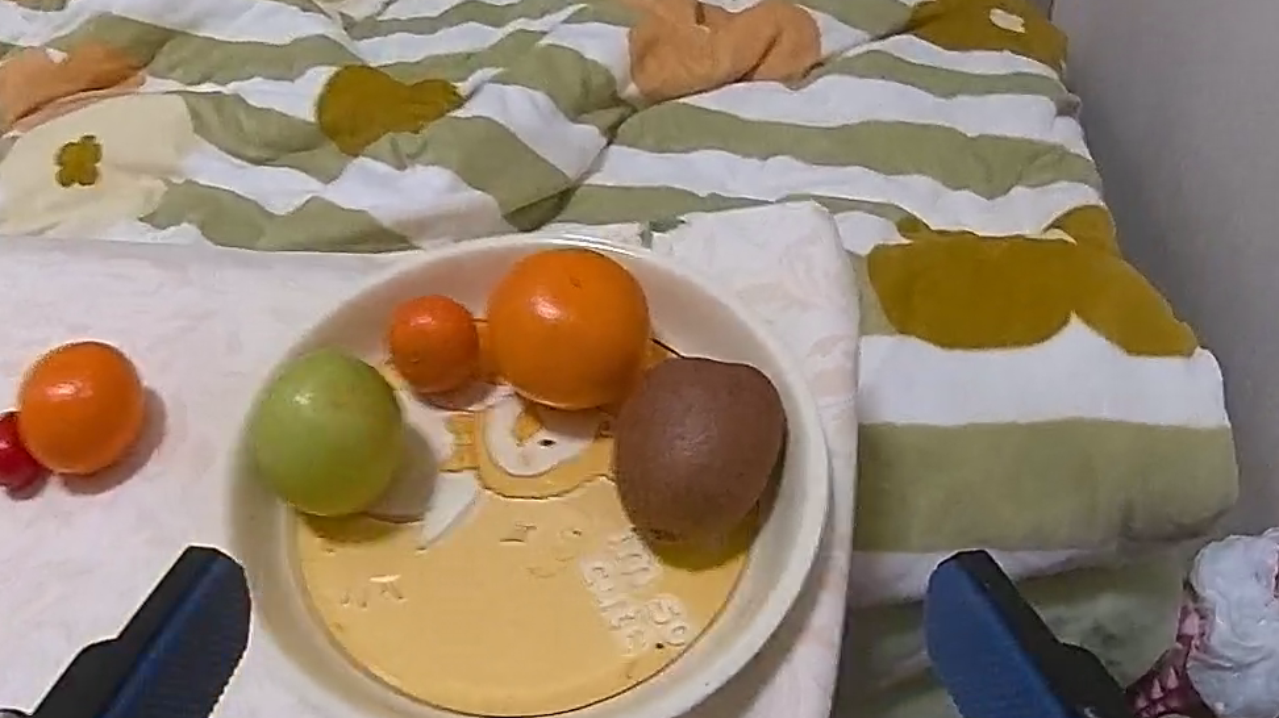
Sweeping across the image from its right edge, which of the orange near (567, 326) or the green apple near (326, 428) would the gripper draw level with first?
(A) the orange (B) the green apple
(A) the orange
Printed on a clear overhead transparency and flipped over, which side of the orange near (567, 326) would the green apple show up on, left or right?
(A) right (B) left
(A) right
